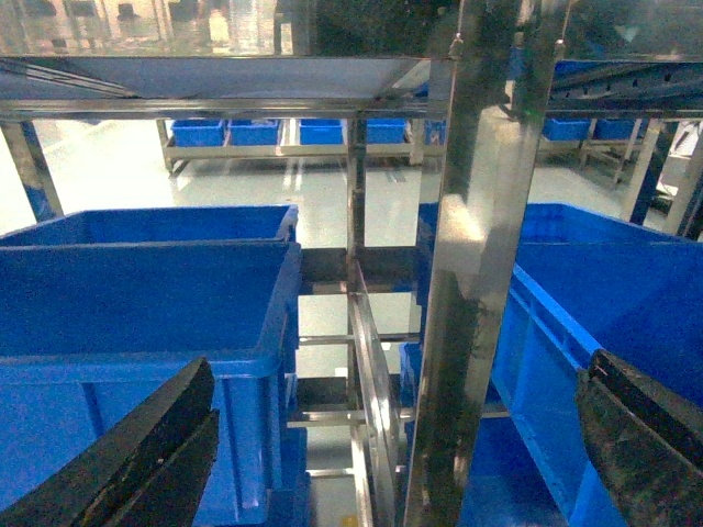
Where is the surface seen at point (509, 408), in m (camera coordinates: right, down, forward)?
(0.174, 0.157, 0.515)

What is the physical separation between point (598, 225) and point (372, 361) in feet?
1.865

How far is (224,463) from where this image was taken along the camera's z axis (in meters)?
0.360

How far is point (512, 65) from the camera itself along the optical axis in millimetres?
152

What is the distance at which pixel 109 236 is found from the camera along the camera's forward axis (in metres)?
0.965

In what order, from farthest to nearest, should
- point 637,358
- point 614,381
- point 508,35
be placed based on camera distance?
point 637,358 > point 508,35 > point 614,381

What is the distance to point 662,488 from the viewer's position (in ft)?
0.252

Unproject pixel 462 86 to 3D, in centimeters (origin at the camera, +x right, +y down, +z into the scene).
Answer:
(3.6, -6.7, 15.5)

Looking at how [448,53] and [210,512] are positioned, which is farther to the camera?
[210,512]

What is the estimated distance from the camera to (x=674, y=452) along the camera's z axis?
0.245 ft

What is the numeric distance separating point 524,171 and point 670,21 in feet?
0.225

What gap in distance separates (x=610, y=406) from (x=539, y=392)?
1.285ft

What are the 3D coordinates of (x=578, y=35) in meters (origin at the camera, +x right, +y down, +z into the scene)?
(0.075, -0.083, 0.151)

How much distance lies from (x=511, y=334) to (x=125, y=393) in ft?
1.298

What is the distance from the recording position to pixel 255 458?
14.30 inches

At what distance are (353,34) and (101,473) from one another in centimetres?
14.1

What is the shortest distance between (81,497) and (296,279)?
44.2 cm

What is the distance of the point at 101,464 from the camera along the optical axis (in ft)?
0.220

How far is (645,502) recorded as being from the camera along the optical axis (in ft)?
0.264

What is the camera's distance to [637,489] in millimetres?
82

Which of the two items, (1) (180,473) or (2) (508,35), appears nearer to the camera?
(1) (180,473)

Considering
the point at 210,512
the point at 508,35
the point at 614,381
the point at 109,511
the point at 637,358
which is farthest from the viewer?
the point at 637,358

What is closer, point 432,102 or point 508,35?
point 508,35
